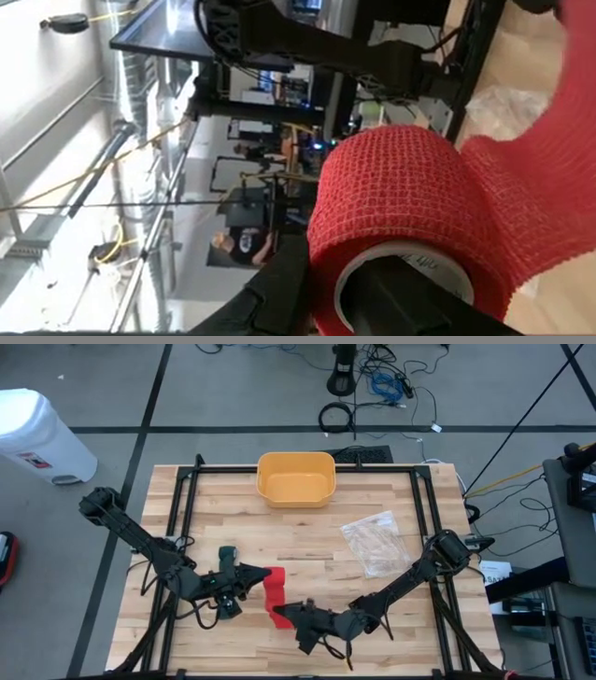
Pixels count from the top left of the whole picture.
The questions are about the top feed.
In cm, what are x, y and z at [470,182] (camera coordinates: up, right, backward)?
(-0.4, 4.4, -10.3)

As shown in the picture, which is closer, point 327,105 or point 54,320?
point 327,105

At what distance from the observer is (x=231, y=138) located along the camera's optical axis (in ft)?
16.568

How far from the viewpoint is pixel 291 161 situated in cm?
488.8

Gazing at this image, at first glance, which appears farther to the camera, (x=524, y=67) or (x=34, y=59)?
(x=34, y=59)

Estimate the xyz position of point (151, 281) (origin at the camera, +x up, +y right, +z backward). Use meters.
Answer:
(-1.351, -1.758, -4.815)

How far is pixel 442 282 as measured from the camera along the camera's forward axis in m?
0.087

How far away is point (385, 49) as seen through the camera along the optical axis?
597 mm

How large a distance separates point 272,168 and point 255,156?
0.287 metres

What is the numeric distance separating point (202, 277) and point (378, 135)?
17.040 feet

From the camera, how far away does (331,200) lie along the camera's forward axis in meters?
0.101

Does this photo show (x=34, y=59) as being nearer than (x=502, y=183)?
No

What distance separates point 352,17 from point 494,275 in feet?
3.125

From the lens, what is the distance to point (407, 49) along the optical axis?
24.29 inches

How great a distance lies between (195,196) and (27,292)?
2.221m

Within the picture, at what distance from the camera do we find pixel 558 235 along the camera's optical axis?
0.100 metres

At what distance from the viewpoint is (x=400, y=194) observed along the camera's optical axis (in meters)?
0.092
